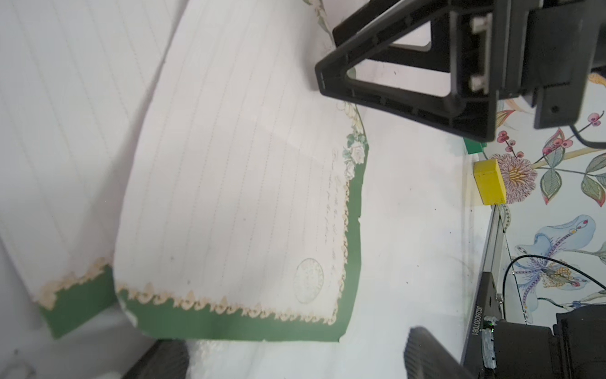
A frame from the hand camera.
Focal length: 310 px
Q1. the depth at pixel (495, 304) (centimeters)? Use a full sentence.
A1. Pixel (495, 304) has a depth from the camera of 41.1 centimeters.

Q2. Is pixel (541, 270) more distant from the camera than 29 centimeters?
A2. Yes

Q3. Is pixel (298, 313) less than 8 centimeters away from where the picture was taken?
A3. No

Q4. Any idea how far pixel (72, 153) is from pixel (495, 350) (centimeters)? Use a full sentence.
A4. A string stretched from pixel (72, 153) to pixel (495, 350) would measure 39.7 centimeters.

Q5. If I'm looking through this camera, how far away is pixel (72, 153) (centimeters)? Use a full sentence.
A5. The depth of pixel (72, 153) is 8.0 centimeters.

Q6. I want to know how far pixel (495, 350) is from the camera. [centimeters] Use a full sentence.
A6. Pixel (495, 350) is at a depth of 32.9 centimeters.

